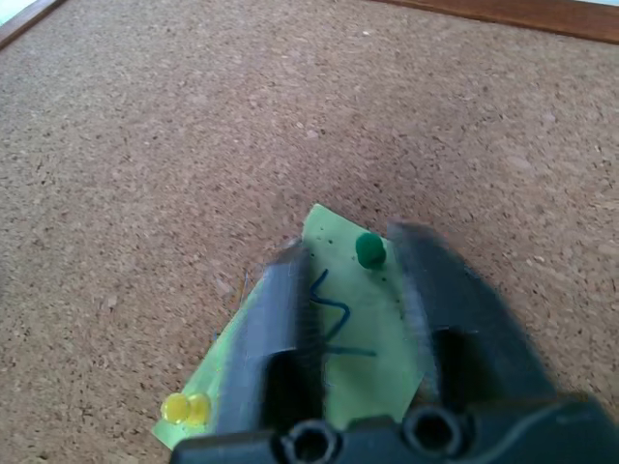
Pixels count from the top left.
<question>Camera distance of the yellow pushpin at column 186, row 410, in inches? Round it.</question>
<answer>The depth is 4 inches.</answer>
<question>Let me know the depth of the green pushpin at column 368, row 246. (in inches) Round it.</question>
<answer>I'd estimate 4 inches.</answer>
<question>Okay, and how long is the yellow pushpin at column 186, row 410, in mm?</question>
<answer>Best guess, 12 millimeters.</answer>
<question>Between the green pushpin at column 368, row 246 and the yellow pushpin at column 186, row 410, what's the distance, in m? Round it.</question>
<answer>0.06 meters or so.</answer>
